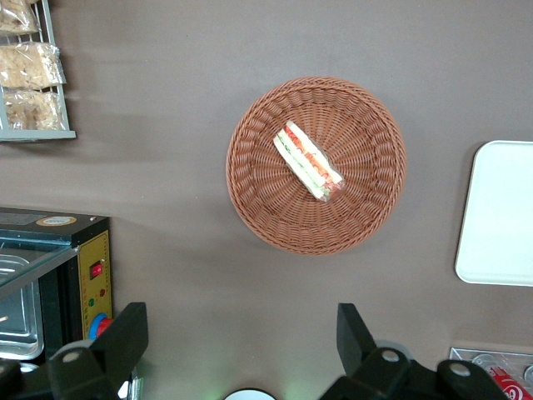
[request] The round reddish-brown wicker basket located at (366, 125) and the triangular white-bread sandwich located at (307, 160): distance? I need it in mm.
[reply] 137 millimetres
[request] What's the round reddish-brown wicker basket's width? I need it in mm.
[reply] 293 millimetres
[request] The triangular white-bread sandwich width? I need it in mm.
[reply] 50 millimetres
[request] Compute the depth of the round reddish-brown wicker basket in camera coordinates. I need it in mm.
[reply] 544 millimetres
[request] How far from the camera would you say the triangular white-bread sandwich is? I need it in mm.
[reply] 488 millimetres
